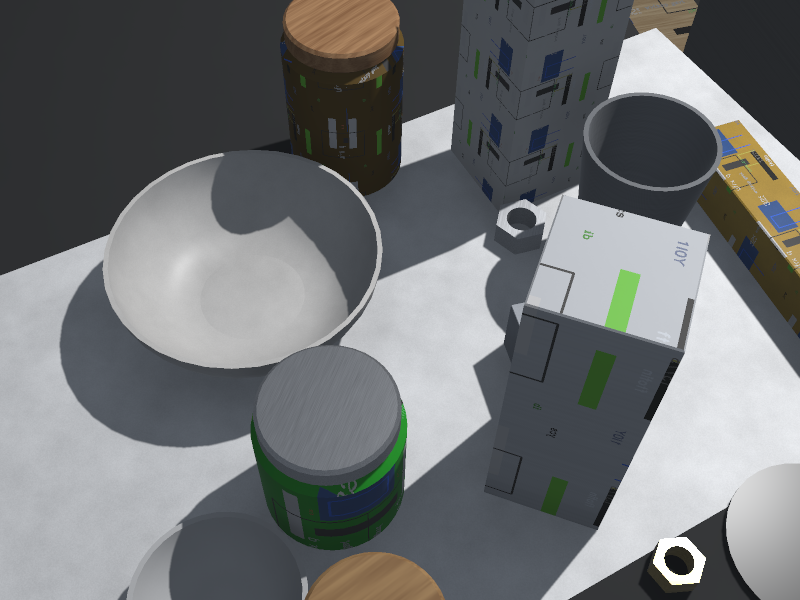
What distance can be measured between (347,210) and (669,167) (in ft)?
0.697

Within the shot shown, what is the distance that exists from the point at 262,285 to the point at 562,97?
230 millimetres

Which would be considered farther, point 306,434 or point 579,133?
point 579,133

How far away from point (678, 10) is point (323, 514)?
1862mm

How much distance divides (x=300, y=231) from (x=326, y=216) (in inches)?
0.87

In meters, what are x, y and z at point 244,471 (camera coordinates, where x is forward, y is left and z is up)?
(0.552, 0.091, -0.101)

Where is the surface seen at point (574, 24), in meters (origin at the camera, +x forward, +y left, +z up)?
(0.552, -0.102, 0.161)

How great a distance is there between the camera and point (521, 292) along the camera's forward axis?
0.630 m

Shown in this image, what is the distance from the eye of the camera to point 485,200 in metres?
0.677

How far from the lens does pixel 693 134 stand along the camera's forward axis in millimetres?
586

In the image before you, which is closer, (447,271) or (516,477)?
(516,477)

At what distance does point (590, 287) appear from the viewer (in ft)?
1.304

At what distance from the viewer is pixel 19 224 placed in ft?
2.158

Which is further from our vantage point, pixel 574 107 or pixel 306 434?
pixel 574 107

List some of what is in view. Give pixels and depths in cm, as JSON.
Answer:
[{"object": "nut", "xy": [520, 216], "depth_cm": 65.9}, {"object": "bowl", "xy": [242, 261], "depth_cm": 63.7}]

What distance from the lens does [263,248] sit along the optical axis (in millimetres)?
642

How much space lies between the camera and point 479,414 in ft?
1.891

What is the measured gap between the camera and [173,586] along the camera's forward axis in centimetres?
50.4
